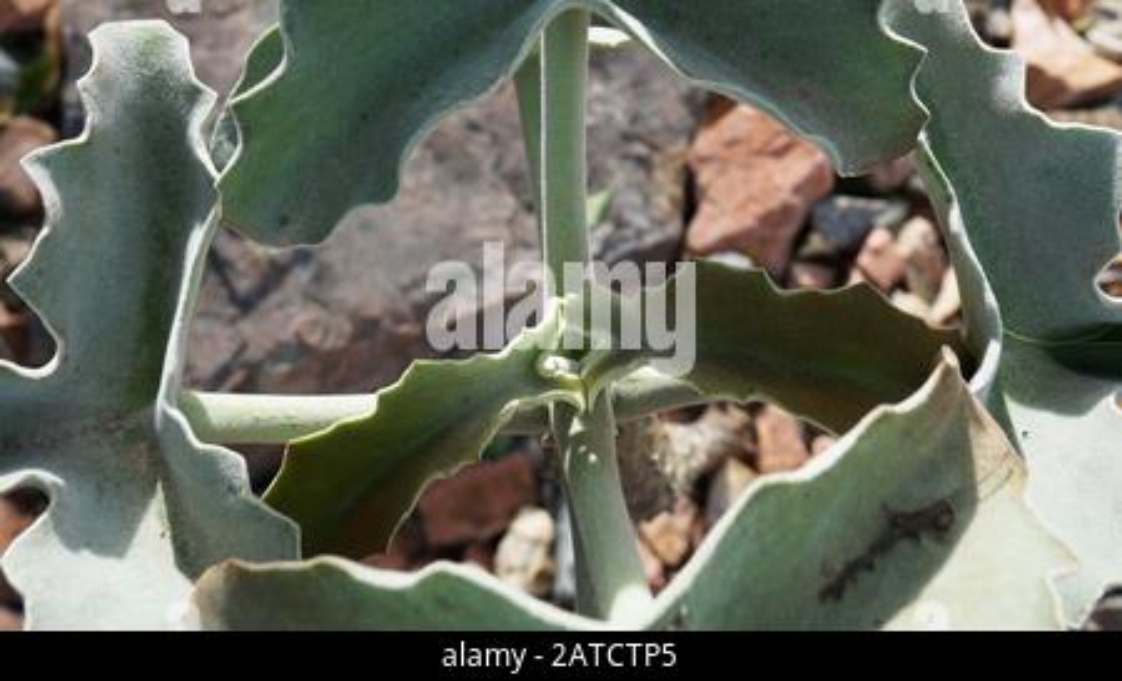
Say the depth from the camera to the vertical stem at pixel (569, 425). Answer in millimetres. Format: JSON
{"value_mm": 575}
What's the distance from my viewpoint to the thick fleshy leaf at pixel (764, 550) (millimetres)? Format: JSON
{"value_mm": 470}
